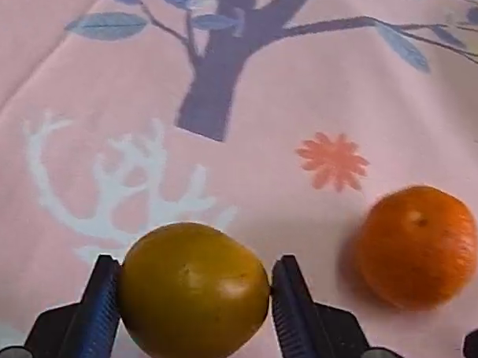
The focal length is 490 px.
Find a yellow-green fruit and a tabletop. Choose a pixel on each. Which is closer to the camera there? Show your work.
Yellow-green fruit: pixel (194, 294), depth ≈ 10.6 cm
Tabletop: pixel (124, 42), depth ≈ 25.3 cm
Depths: 10.6 < 25.3
Closer: yellow-green fruit
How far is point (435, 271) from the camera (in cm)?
14.5
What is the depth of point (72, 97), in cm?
22.4
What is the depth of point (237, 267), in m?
0.111
